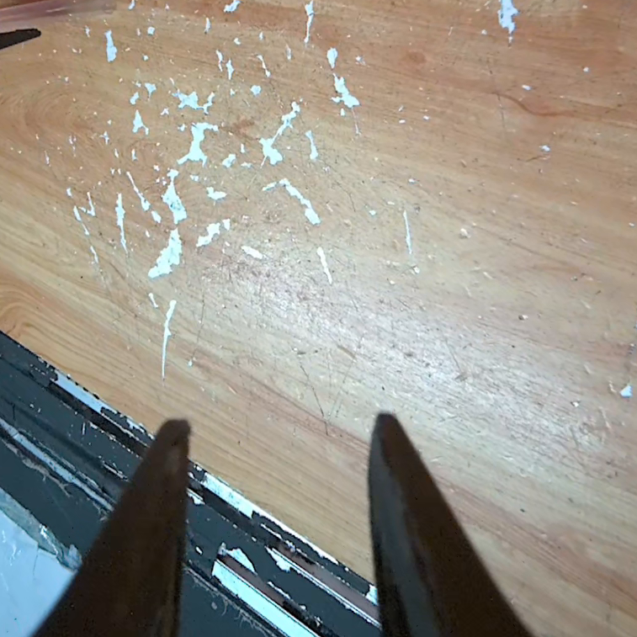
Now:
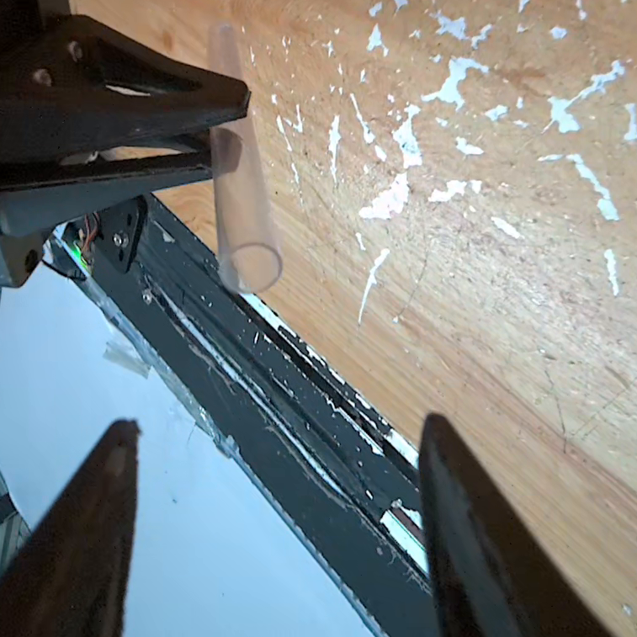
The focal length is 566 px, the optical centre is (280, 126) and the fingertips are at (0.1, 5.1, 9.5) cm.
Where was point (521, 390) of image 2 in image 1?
[288, 390]
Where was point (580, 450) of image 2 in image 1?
[336, 427]
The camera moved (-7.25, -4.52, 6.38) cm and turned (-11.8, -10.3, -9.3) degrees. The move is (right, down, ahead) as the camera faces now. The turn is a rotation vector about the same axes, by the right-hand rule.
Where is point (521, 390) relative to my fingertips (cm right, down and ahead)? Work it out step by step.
Same point in image 1: (288, 390)
Lens distortion: small
Corrected for the turn = (288, 390) rotated by (11.8, 10.3, 9.3) degrees = (355, 267)
Disparity in x = 355 - 521 = -166 px
Pixels from centre = 355 - 280 = 75 px
Depth = (focal length * move right - pixels from centre * move ahead) / disparity = (566 * (-7.25) - 75 * 6.38) / (-166) = (-4103.5 - 478.5) / (-166) = -4582 / (-166) = 27.6 cm
Right of the camera: about 11.8 cm
Down from the camera: about 12.0 cm
From the fingertips = (right, down, depth) - fingertips = (11.8, 12.0, 27.6) - (0.1, 5.1, 9.5) = (11.7, 6.9, 18.1) cm
Between the fingers? no
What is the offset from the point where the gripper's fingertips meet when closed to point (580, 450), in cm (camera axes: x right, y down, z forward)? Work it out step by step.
Same point in image 1: (336, 427)
Lens distortion: small
Corrected for the turn = (336, 427) rotated by (11.8, 10.3, 9.3) degrees = (394, 309)
Disparity in x = 394 - 580 = -186 px
Pixels from centre = 394 - 280 = 114 px
Depth = (focal length * move right - pixels from centre * move ahead) / disparity = (566 * (-7.25) - 114 * 6.38) / (-186) = (-4103.5 - 727.32) / (-186) = -4830.82 / (-186) = 26.0 cm
Right of the camera: about 13.8 cm
Down from the camera: about 13.9 cm
From the fingertips = (right, down, depth) - fingertips = (13.8, 13.9, 26.0) - (0.1, 5.1, 9.5) = (13.7, 8.8, 16.5) cm
Between the fingers? no
